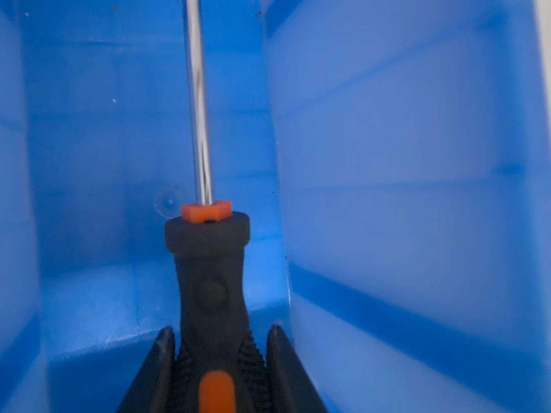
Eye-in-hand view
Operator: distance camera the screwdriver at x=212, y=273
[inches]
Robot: 3.0
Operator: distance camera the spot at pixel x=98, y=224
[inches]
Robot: 5.0
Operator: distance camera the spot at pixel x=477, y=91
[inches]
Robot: 3.2
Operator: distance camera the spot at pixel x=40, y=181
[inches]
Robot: 4.5
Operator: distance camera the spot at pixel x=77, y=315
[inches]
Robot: 4.9
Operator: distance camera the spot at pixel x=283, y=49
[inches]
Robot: 5.9
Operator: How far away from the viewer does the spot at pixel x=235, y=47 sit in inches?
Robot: 6.1
